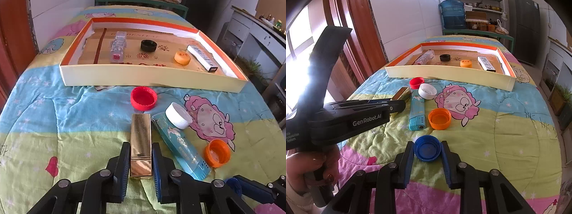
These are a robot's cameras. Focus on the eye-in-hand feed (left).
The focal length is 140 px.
**How broad is the shiny gold box at (x=141, y=143)? Use a full sentence.**
The shiny gold box at (x=141, y=143) is roughly 2 cm across.

**Next, the distance between the shiny gold box at (x=141, y=143) and the white cap at (x=178, y=114). Use a full sentence.**
The estimated distance from the white cap at (x=178, y=114) to the shiny gold box at (x=141, y=143) is 5 cm.

**the shiny gold box at (x=141, y=143) vs the black cap at (x=148, y=45), which is further away
Use a full sentence.**
Comparing how far the shiny gold box at (x=141, y=143) and the black cap at (x=148, y=45) are from the camera, the farther is the black cap.

